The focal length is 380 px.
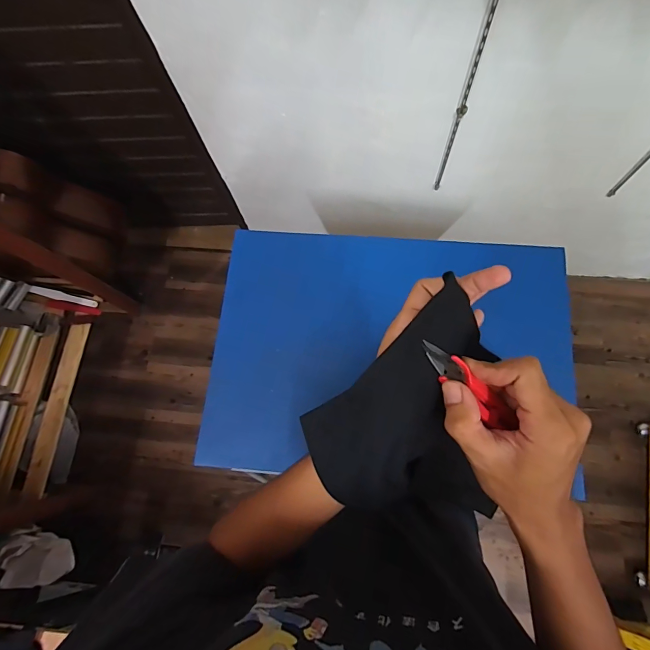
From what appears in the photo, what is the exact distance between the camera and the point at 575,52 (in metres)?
0.727

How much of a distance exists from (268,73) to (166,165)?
798 millimetres

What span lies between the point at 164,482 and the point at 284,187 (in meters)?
1.205

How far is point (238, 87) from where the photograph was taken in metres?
0.910

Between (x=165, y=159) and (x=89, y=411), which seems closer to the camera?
(x=165, y=159)

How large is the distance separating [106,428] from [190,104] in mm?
1328

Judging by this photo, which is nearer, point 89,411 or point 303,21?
point 303,21

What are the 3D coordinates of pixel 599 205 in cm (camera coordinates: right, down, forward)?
(84.1, -36.4, 112.5)

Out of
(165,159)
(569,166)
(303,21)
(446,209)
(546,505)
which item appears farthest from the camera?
(165,159)

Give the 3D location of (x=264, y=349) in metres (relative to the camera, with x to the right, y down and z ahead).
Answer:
(-0.124, 0.051, 0.785)

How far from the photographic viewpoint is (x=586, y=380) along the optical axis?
1473 mm

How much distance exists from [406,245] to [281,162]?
20.63 inches

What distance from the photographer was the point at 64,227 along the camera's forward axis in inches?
49.40

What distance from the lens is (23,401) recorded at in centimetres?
134.5

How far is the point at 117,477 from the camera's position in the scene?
1.540m

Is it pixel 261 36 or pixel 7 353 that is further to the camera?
pixel 7 353

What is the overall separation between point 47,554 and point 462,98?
5.625 feet

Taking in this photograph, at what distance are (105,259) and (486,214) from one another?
140.0 cm

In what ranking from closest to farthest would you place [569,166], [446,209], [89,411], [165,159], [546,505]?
[546,505] → [569,166] → [446,209] → [165,159] → [89,411]

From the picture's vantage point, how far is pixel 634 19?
2.175 feet

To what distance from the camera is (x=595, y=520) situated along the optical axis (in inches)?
51.88

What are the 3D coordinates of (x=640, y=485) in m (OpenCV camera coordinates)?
(1.143, 0.583, 1.315)

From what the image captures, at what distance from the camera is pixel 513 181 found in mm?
1079
